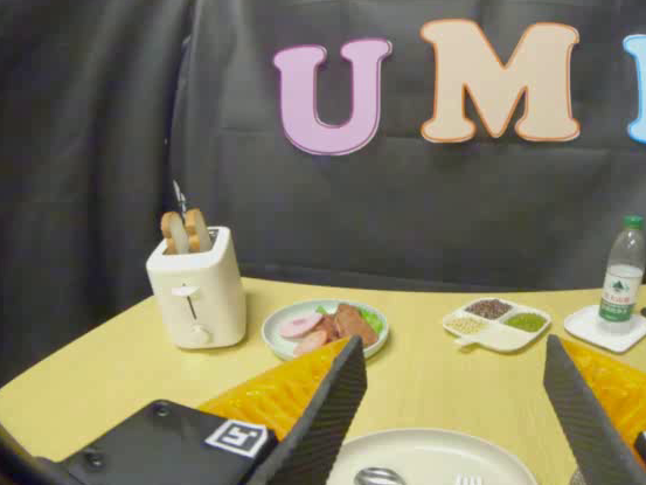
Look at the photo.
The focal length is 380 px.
Quick one: the yellow desk near (x=438, y=371) or the point at (x=462, y=249), which is farther out from the camera?
The point at (x=462, y=249)
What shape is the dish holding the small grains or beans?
It is shaped like a leaf, with a short stem and separate compartments.
How much extra depth does the point at (x=481, y=354) have over the point at (x=389, y=406)? Measure in metres. Roughly is fine.
Around 0.09 m
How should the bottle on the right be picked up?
Grip its sides gently, keeping it upright.
How far would I have to move to get from the yellow desk near (x=438, y=371) to the point at (x=504, y=310) in a straight line? Measure in metres. Roughly is fine.
Around 0.22 m
For this image, determine the depth of the point at (x=498, y=126). Measure in metres. Roughly is fine.
Around 0.67 m
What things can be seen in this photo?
There is a toaster with bread, a plate of food, a divided dish of grains or beans, a bottle on a small white tray, a plate with cutlery, large letters on a dark cloth, a table and the gripper.
